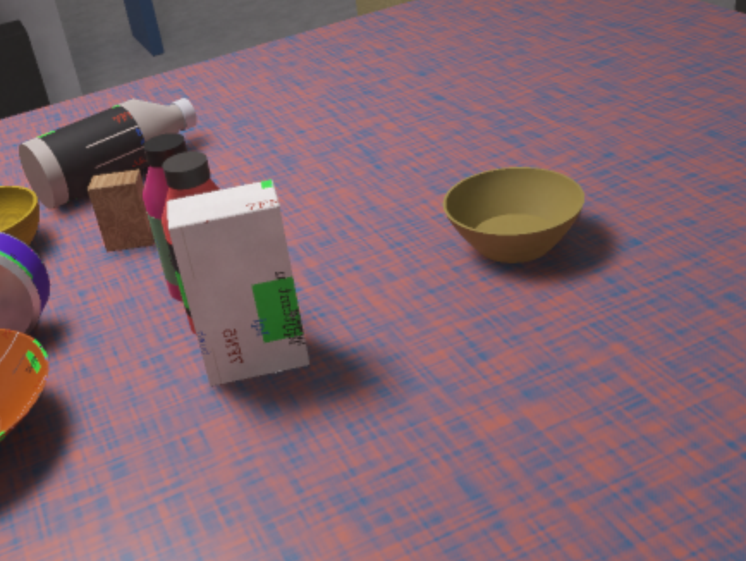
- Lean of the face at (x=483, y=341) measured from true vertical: 90°
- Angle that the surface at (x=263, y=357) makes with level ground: 90°
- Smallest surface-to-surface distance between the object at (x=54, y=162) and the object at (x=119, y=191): 76 mm
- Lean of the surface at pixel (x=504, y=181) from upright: 26°
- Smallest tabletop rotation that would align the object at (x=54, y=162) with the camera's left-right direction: 41°
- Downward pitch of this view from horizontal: 33°
